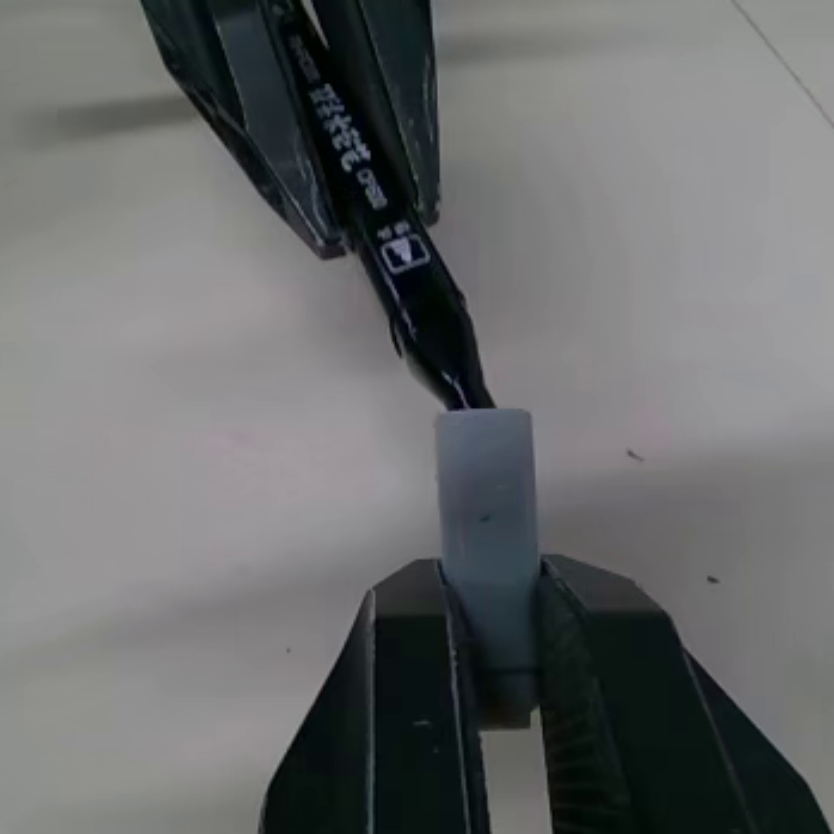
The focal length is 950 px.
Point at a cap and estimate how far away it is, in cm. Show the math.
Location: (481, 517)
Opposite edges: (485, 410), (497, 727)
Size in pixels = √((497 − 485)² + (727 − 410)²) = 317 px
Actual size ≈ 3.3 cm
Depth = focal length × actual size ÷ size in pixels = 950 × 3.3 ÷ 317 = 9.9 cm
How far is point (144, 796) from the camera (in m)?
0.155
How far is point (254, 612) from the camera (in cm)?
17.5
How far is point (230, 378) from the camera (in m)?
0.199
